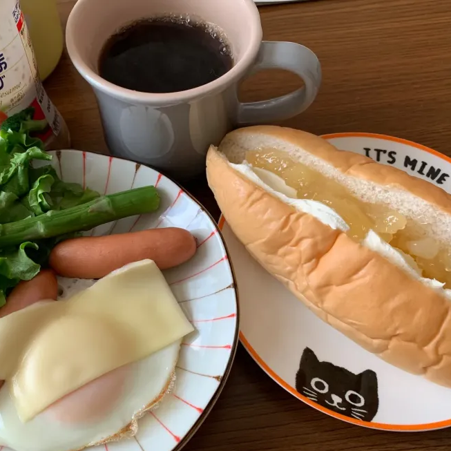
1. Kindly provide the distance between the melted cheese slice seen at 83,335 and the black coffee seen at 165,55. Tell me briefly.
16.0 centimetres or so.
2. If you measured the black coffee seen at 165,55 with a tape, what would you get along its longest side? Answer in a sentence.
My estimate is 7.2 centimetres.
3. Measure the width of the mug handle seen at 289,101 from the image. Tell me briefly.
Something like 3.6 centimetres.
